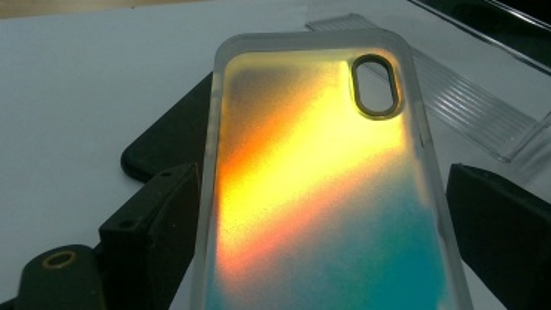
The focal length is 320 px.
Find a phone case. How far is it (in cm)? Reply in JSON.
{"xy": [329, 279], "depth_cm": 7.7}
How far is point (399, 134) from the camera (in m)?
0.091
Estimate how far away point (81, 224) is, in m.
0.161
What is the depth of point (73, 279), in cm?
5.8
